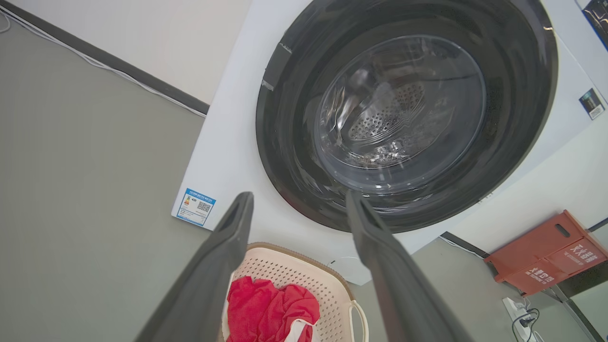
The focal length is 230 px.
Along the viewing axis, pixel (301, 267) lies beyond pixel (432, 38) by 10in.
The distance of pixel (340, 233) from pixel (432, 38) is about 19in.
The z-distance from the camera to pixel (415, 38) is 14in.
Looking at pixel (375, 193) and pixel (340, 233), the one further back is pixel (340, 233).
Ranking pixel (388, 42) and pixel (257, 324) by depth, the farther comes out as pixel (257, 324).
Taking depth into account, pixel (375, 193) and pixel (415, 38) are 13in apart.
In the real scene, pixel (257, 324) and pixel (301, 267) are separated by 6in, point to point.
